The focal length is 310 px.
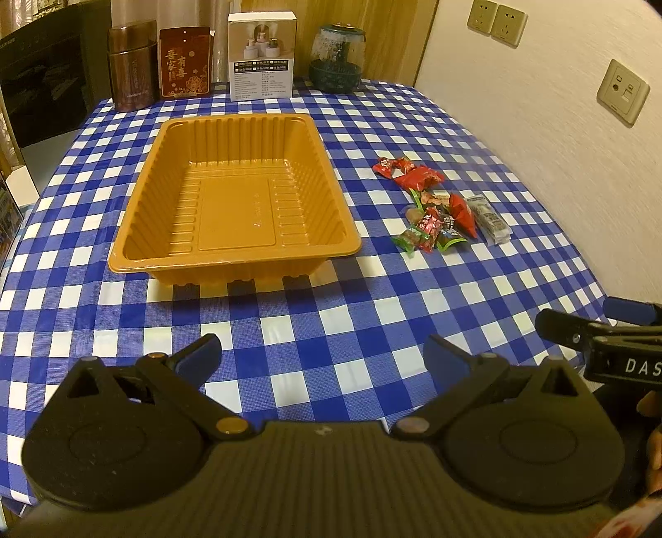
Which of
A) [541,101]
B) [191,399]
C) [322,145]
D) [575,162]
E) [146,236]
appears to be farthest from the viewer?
[541,101]

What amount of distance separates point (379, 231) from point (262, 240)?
14.0cm

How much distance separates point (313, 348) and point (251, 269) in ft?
0.300

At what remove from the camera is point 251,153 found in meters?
0.428

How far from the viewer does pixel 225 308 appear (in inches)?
10.91

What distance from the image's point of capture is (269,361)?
0.823ft

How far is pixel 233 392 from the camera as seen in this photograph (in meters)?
0.228

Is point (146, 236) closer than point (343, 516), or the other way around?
point (343, 516)

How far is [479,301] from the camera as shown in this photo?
0.322m

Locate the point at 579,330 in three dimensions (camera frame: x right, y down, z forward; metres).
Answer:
(0.143, 0.038, 0.124)

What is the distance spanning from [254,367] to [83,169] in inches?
16.89

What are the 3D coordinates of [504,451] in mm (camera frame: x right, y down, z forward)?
(36, 38, 45)

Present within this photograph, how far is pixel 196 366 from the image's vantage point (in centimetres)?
10.5

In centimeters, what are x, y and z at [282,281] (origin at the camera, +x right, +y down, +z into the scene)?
(-4.0, 1.9, 30.7)

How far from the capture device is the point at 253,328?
26.9cm

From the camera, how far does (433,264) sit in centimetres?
34.8

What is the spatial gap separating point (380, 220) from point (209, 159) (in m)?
0.260

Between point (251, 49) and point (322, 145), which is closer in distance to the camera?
point (322, 145)

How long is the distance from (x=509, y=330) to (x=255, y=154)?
0.414m

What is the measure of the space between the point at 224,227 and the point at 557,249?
51.4cm

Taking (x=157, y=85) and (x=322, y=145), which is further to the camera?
(x=157, y=85)

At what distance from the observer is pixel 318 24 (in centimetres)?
59.1

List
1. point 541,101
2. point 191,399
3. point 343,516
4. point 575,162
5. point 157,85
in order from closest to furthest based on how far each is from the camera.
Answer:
point 343,516
point 191,399
point 575,162
point 541,101
point 157,85
